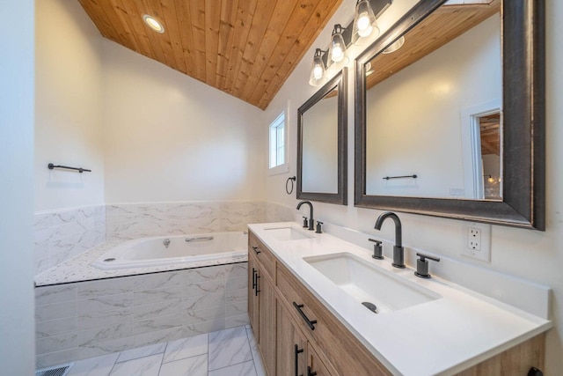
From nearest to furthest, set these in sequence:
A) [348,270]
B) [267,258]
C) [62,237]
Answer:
1. [348,270]
2. [267,258]
3. [62,237]

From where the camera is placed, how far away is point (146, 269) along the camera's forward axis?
1635mm

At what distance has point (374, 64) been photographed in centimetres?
106

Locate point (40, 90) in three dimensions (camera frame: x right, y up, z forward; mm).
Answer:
(-1843, 745, 1551)

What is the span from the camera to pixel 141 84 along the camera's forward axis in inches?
102

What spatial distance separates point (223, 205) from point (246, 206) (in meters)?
0.33

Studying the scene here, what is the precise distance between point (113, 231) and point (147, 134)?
1.26 meters

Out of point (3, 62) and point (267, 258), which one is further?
point (267, 258)

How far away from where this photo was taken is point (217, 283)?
1.75 m

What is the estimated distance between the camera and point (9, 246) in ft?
1.84

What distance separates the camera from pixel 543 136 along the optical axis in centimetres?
52

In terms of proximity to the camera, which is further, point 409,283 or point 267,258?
point 267,258

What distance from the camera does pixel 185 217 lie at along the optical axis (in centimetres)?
276

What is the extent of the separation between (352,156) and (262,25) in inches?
50.0

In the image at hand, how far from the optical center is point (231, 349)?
1.56 meters

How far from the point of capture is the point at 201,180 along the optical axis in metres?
2.86

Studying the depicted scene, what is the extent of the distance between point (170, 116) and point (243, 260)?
215cm

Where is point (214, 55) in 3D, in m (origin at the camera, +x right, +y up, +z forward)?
(-0.71, 1.41, 2.16)

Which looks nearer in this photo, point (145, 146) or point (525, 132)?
point (525, 132)

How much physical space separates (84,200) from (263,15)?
242 cm

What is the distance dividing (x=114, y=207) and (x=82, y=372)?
64.7 inches

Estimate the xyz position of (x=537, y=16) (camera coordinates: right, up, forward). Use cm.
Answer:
(66, 44, 52)

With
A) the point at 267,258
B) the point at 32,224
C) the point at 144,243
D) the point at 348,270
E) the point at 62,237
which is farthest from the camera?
the point at 144,243
